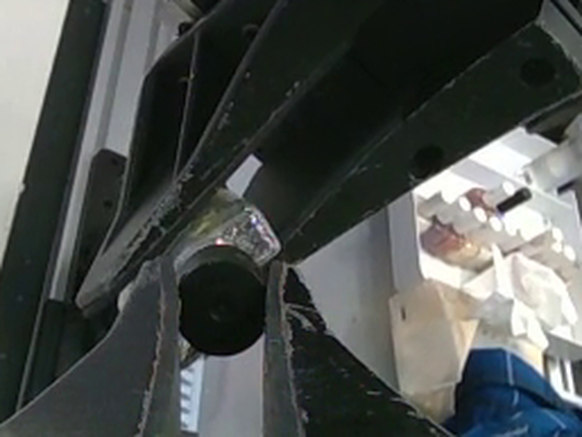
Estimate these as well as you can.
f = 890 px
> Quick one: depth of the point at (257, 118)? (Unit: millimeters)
207 mm.
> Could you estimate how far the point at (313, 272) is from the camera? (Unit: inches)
31.0 in.
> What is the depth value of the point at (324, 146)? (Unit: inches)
9.1 in.
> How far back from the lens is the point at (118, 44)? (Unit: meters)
0.753 m.
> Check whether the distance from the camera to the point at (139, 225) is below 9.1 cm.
No.
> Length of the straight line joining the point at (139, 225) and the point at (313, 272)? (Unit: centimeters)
57.7 cm.
